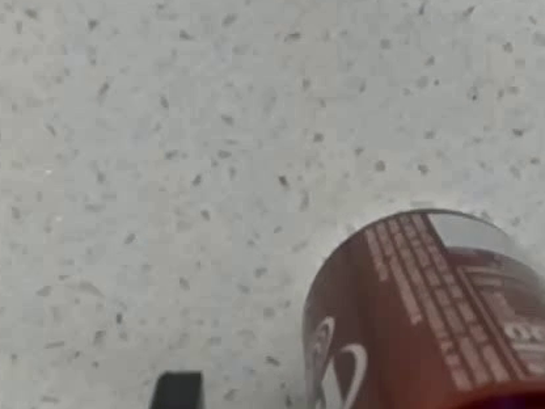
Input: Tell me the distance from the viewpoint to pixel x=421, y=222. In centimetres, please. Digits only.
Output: 20.6
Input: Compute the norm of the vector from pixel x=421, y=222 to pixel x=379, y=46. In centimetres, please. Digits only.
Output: 3.9
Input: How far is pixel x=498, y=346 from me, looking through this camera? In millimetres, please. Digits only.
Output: 142
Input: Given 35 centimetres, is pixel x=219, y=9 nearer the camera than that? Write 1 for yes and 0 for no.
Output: 1
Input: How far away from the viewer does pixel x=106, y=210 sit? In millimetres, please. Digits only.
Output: 219
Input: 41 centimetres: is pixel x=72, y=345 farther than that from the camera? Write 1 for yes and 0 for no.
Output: 0
